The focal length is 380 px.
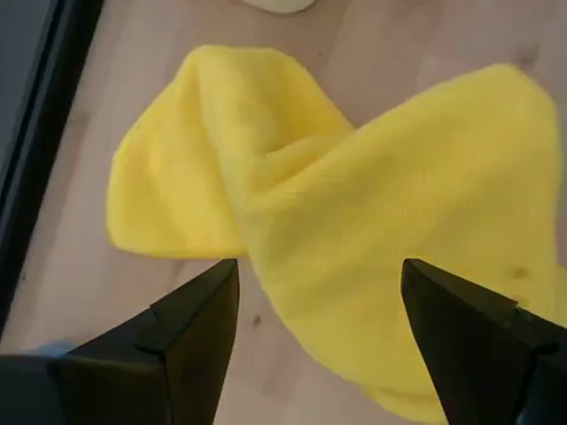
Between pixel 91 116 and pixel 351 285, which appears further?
pixel 91 116

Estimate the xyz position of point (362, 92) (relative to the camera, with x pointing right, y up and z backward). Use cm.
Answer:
(4.1, 6.3, -20.1)

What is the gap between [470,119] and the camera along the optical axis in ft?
0.458

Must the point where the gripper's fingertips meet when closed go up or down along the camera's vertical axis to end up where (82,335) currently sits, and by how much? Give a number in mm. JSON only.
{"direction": "down", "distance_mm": 63}

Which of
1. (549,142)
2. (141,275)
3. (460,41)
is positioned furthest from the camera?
(141,275)

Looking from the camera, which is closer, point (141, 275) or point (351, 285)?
point (351, 285)

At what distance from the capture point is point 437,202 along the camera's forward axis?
146mm

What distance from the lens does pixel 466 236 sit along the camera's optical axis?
147 millimetres

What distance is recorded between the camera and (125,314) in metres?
0.245

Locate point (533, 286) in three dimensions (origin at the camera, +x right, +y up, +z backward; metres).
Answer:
(0.094, -0.028, -0.141)

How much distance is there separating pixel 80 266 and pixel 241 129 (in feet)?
0.557

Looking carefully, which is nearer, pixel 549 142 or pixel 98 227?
pixel 549 142

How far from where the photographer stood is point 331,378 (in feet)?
0.662

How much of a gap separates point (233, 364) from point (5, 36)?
1946 millimetres

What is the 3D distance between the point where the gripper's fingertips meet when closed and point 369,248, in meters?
0.055

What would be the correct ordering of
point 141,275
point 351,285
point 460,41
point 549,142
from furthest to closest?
point 141,275
point 460,41
point 351,285
point 549,142

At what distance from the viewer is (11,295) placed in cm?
27.3

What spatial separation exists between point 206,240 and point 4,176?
0.157 metres

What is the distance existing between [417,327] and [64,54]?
0.880 feet

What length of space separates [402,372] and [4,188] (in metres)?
0.271

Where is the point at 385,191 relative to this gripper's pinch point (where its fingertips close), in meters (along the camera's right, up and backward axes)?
(0.029, 0.028, -0.042)

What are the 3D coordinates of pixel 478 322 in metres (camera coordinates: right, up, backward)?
(0.037, -0.021, -0.071)

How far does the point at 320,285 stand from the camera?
167 millimetres

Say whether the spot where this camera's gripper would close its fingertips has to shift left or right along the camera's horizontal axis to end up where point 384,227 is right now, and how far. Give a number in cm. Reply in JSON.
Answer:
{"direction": "right", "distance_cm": 2.9}

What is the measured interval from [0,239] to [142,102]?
0.138 m

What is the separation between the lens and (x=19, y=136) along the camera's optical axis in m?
0.252

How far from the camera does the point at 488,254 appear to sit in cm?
14.6
